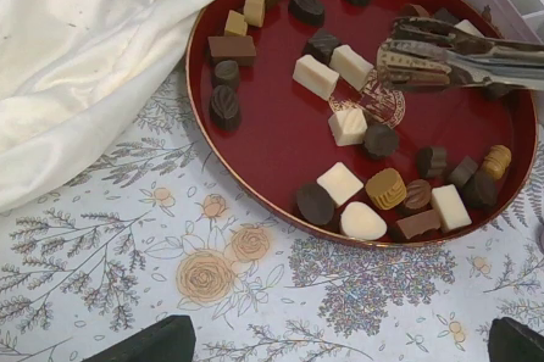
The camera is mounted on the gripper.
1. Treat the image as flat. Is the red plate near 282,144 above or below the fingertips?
above
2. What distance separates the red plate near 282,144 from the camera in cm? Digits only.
41.8
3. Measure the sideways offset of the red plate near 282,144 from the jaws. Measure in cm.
left 5.2
